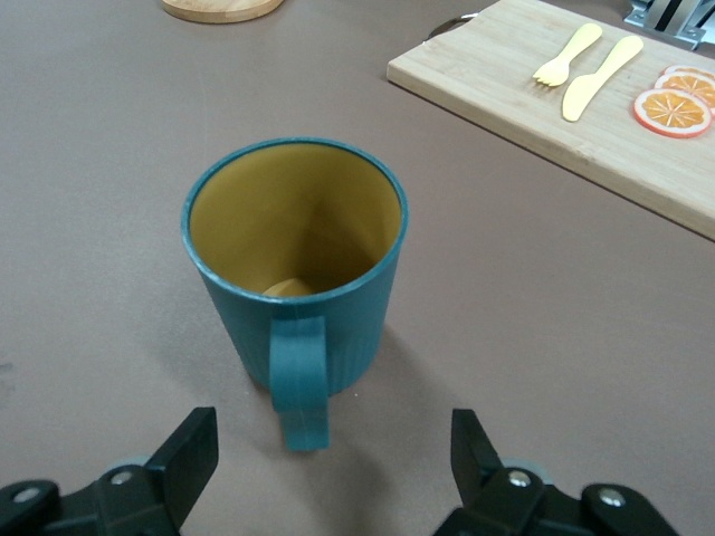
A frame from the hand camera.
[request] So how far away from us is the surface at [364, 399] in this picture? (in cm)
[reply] around 22 centimeters
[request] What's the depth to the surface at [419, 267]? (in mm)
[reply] around 269 millimeters
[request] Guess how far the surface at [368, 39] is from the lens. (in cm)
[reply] around 45 centimeters
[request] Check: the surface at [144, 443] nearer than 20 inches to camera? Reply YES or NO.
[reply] YES
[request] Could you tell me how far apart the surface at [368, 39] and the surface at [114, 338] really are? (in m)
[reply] around 0.38 meters
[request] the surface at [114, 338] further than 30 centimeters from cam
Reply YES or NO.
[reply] NO
